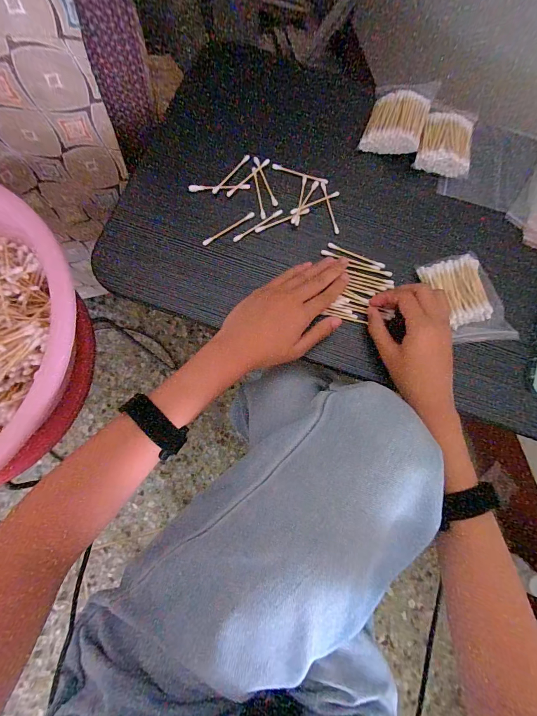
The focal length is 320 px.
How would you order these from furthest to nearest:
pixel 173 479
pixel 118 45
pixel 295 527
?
1. pixel 173 479
2. pixel 118 45
3. pixel 295 527

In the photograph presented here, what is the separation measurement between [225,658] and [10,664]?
147 millimetres

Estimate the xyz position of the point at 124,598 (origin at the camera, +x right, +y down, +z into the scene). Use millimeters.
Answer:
(-140, 234, 314)

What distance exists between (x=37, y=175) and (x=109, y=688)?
575mm

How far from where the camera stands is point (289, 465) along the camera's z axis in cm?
28.0

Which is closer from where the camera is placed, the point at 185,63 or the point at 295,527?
the point at 295,527

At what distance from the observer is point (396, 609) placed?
715 mm

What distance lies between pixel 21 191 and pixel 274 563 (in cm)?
54.3

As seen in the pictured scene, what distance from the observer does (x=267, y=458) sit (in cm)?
29.7

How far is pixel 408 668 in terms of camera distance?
2.260 ft

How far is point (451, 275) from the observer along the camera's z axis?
356 millimetres

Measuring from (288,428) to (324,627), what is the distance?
0.164m

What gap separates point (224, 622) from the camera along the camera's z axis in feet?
0.847

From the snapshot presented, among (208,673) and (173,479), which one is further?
(173,479)

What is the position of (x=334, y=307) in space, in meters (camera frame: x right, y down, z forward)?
(0.072, -0.055, 0.352)

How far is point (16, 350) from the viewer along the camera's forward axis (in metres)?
0.308

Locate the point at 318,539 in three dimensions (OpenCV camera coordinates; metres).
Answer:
(0.038, 0.141, 0.249)

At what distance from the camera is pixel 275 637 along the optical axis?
0.258 metres

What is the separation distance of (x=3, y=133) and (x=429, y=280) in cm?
50.5

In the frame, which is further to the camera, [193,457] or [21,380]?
[193,457]

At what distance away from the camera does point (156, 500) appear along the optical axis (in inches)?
30.01

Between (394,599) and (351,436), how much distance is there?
0.693 metres

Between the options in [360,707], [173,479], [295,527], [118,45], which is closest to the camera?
[295,527]
